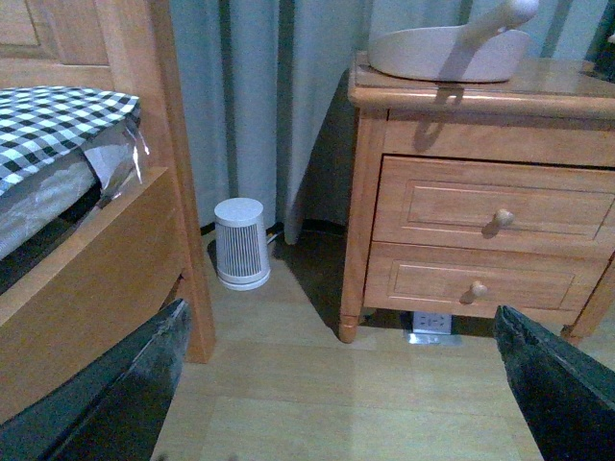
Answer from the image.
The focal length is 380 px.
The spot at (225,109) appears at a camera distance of 0.906 m.
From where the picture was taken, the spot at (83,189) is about 0.367 m away.
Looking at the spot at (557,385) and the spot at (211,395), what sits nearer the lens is the spot at (557,385).
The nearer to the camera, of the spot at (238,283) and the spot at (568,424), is the spot at (568,424).
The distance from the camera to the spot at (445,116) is 0.512 m.
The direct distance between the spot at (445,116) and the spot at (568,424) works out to 0.497 m.
